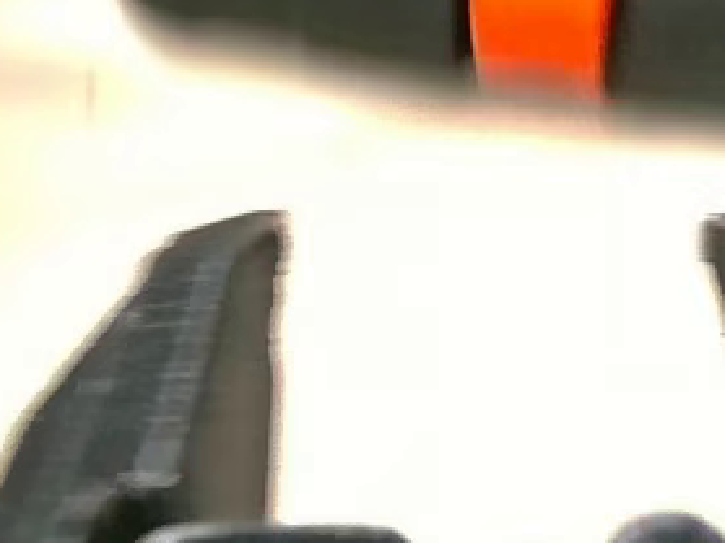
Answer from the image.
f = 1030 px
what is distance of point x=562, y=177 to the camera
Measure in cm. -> ~21.1 cm
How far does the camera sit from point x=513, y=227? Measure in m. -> ~0.203 m
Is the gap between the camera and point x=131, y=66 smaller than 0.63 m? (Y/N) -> Y
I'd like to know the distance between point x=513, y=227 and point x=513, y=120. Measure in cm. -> ~3.3 cm
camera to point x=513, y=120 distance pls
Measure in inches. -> ~8.9 in
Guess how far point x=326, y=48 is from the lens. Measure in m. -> ~0.228 m
